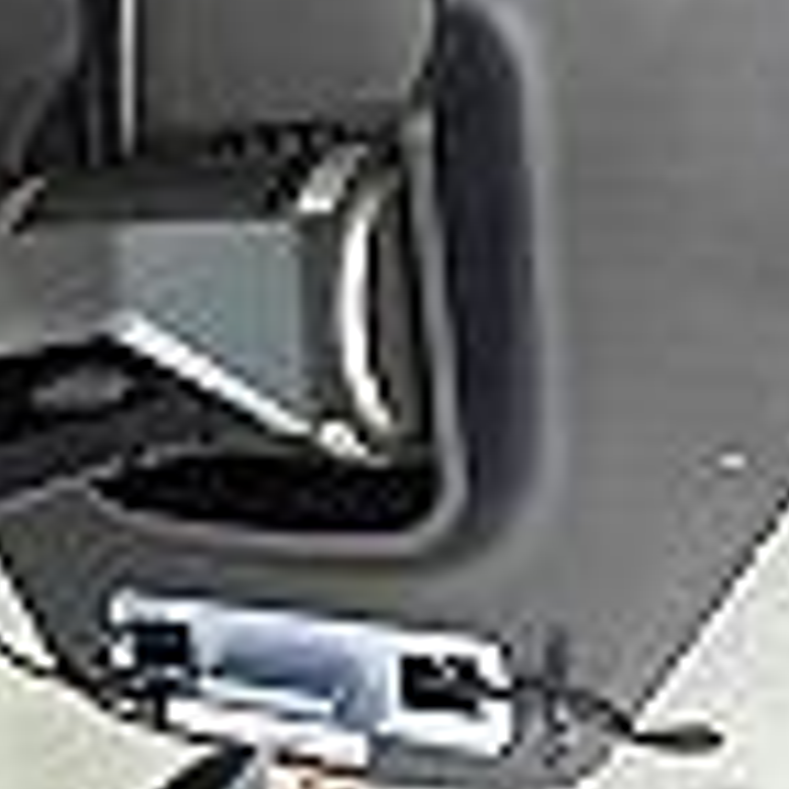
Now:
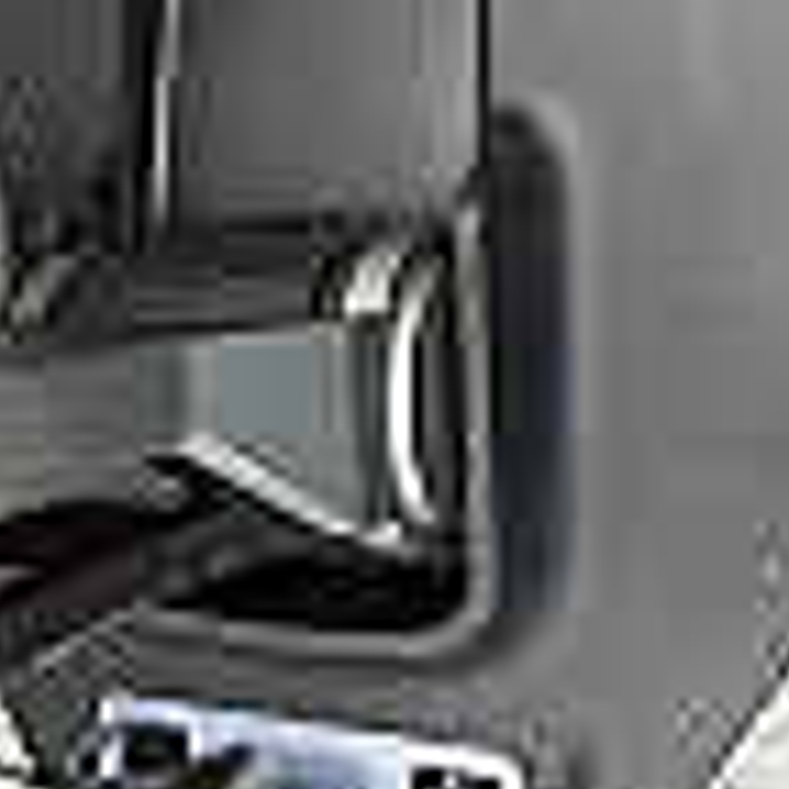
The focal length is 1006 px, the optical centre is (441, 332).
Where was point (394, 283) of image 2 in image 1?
[349, 186]
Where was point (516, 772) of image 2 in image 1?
[498, 656]
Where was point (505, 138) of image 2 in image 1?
[460, 39]
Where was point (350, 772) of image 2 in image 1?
[340, 660]
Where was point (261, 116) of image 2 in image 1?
[223, 22]
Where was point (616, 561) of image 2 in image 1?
[587, 458]
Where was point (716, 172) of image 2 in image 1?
[676, 61]
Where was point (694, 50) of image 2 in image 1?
out of view
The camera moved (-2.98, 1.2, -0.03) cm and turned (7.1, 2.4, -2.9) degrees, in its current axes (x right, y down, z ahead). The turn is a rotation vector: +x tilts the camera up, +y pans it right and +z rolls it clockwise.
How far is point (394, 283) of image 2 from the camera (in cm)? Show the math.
Same point in image 1: (349, 186)
Lens distortion: small
Without the rotation = (349, 186) rotated by (-7.1, -2.4, 2.9) degrees = (312, 306)
Shift in x = 312 - 394 = -82 px
Pixels from centre = 312 - 441 = -129 px
Depth = (focal length × move right - pixels from centre × move ahead) / shift = (1006 × (-2.98) - (-129) × (-0.03)) / (-82) = (-2997.88 - 3.87) / (-82) = -3001.75 / (-82) = 36.6 cm
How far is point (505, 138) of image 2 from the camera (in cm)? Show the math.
Same point in image 1: (460, 39)
Lens distortion: small
Without the rotation = (460, 39) rotated by (-7.1, -2.4, 2.9) degrees = (429, 170)
Shift in x = 429 - 505 = -76 px
Pixels from centre = 429 - 441 = -12 px
Depth = (focal length × move right - pixels from centre × move ahead) / shift = (1006 × (-2.98) - (-12) × (-0.03)) / (-76) = (-2997.88 - 0.36) / (-76) = -2998.24 / (-76) = 39.5 cm
